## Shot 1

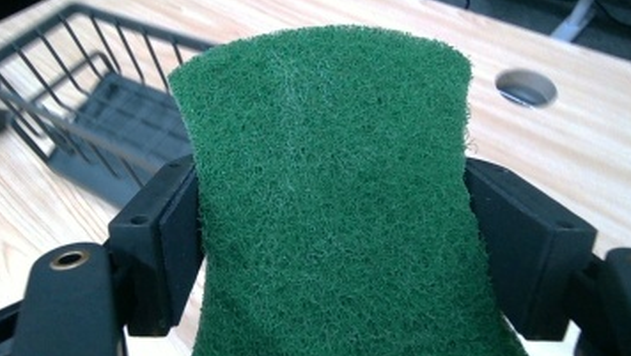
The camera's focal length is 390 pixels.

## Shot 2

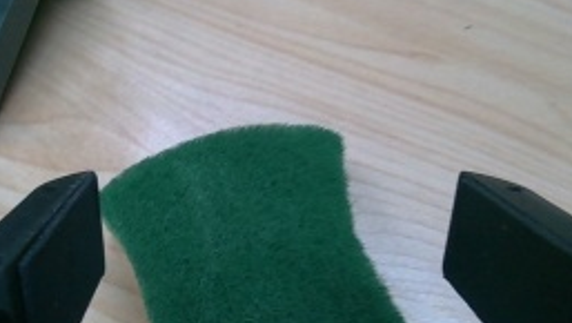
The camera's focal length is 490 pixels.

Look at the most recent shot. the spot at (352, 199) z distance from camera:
170 mm
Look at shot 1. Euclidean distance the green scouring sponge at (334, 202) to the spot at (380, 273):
17 mm
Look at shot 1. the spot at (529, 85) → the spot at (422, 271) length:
353 mm
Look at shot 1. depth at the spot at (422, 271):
77 mm
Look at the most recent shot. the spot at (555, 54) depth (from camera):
207 mm
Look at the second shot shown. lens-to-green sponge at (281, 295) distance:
122 mm
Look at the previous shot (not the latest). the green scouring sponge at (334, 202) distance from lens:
80 mm
